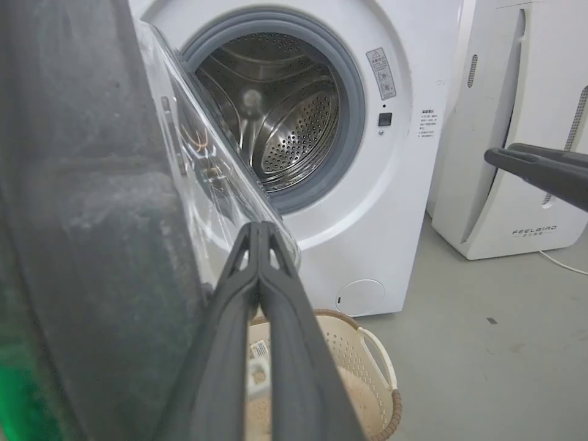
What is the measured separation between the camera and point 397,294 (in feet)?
2.337

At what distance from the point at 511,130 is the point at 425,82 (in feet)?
1.335

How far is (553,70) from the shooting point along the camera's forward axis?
0.674 metres

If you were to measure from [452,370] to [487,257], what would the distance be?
45.3 cm

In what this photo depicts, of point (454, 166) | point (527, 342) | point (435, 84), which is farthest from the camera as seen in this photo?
point (454, 166)

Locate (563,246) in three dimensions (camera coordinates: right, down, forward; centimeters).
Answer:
(83.8, 8.1, 98.1)

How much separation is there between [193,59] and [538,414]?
33.23 inches

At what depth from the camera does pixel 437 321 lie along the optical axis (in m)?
0.756

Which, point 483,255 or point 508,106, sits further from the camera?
point 483,255

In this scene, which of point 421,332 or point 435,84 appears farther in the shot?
point 421,332

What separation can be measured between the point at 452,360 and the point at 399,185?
1.307ft

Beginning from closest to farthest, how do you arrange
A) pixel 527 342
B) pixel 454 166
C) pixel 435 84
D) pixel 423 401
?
pixel 435 84 → pixel 423 401 → pixel 527 342 → pixel 454 166

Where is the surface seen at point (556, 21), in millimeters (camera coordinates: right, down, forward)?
(552, -418, 629)

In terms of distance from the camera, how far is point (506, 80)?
71.1cm

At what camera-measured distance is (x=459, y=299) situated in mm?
822

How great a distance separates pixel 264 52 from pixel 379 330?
733 mm

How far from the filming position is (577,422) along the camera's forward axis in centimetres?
54.4

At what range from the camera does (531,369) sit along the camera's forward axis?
25.23 inches

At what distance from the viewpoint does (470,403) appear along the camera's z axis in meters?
0.579

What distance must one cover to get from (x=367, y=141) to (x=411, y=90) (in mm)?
104

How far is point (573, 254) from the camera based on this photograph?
38.06 inches

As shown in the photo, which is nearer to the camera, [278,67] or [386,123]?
[386,123]

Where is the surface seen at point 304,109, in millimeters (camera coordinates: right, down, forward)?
(26, -319, 854)
